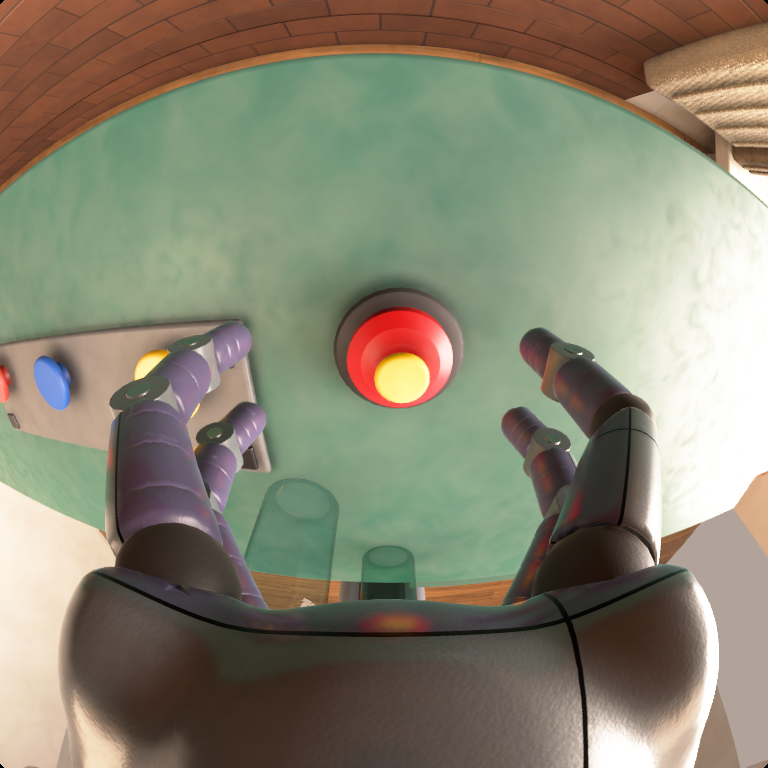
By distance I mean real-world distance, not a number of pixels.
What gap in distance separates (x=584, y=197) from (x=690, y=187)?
0.116 m

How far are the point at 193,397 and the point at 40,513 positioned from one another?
3061 mm

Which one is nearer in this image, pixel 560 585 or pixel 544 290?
pixel 560 585

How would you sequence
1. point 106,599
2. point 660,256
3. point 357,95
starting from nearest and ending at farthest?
point 106,599, point 357,95, point 660,256

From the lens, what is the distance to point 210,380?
112mm

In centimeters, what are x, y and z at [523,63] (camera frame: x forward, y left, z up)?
(66.1, -48.7, 111.8)

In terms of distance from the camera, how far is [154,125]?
0.127 m

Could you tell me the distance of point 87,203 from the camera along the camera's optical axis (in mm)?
145

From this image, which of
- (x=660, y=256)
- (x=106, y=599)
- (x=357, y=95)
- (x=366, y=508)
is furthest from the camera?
(x=366, y=508)

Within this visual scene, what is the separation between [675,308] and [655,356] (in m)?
0.045

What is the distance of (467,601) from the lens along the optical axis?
7.328ft

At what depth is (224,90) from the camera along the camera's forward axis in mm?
123

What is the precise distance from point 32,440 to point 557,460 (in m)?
0.593

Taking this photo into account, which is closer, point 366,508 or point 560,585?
point 560,585

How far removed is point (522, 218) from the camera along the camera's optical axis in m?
0.165

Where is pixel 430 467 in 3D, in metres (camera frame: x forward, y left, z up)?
(0.254, -0.037, -0.067)

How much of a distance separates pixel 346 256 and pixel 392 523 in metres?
0.236

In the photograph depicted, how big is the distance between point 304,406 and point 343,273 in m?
0.098

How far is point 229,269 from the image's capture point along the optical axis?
7.07 inches

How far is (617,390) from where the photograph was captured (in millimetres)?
84

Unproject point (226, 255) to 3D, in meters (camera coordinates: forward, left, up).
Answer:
(0.175, 0.098, 0.080)

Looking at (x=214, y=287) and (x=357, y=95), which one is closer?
(x=357, y=95)

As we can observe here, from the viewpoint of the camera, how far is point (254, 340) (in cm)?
20.3
